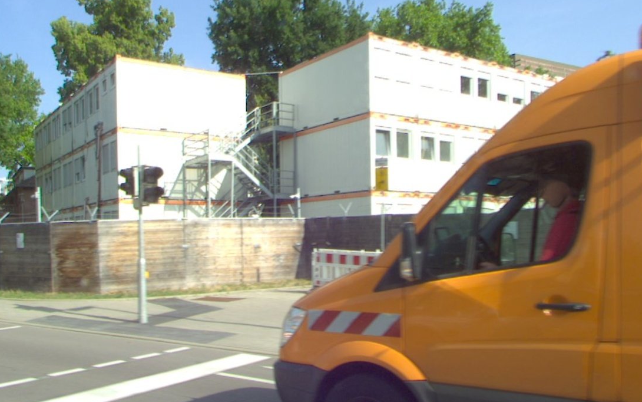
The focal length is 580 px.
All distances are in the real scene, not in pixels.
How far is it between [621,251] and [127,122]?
74.8 feet

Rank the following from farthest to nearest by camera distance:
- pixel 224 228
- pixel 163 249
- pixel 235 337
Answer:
pixel 224 228 → pixel 163 249 → pixel 235 337

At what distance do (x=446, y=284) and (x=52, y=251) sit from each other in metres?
15.1

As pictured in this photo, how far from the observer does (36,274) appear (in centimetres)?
1636

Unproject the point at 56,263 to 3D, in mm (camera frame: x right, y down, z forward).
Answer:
(-7665, 1710, 15998)

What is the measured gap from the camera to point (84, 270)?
1588cm

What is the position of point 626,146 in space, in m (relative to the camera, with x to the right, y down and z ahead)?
(1.55, -0.26, 3.18)

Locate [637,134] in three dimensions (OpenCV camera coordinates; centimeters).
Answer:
(162, -32, 322)

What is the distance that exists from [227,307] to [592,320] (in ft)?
35.7

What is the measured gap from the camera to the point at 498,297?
3.37m

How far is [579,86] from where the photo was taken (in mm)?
3429

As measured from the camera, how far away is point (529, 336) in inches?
129

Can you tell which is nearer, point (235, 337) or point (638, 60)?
point (638, 60)

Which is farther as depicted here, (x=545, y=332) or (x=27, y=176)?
(x=27, y=176)

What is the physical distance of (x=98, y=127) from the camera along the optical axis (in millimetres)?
25248

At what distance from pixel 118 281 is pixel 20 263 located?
343cm

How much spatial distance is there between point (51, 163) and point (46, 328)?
25594 mm

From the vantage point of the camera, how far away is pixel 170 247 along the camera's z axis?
661 inches

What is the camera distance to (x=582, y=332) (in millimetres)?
3141

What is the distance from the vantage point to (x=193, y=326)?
35.5 ft

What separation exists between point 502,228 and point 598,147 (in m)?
0.64

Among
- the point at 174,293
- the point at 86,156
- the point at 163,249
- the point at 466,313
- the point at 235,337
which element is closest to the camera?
the point at 466,313

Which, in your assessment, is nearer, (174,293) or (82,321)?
(82,321)
